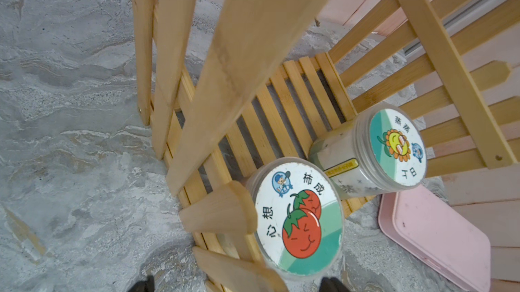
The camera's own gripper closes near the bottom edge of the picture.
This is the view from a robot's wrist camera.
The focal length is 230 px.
the sunflower-lid jar seen at (x=394, y=146) axial distance ahead of gripper	13.4 centimeters
lateral move to align with the sunflower-lid jar seen at (x=394, y=146)	14.7 centimeters to the right
the tomato-lid jar seen at (x=298, y=217) sideways correction	4.4 centimeters to the right
the tomato-lid jar seen at (x=298, y=217) depth value	16.6 centimeters
